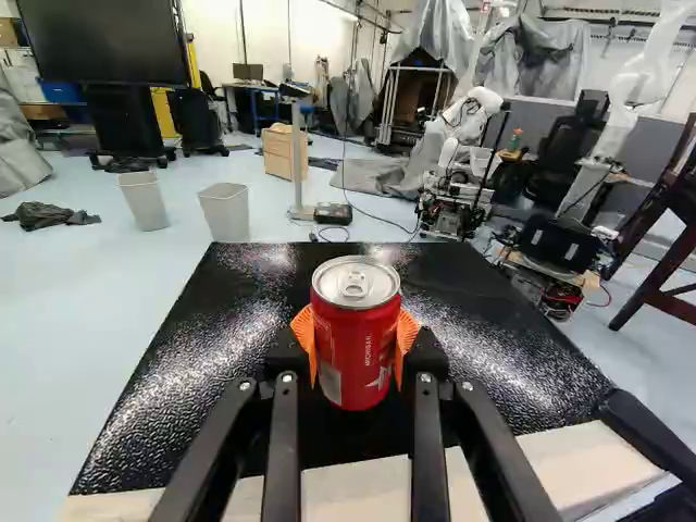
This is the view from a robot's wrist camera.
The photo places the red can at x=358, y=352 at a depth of 6.7 inches.
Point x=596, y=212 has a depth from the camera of 85.6 inches.
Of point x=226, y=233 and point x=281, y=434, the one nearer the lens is point x=281, y=434.
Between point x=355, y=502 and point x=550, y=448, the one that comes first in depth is point x=355, y=502.
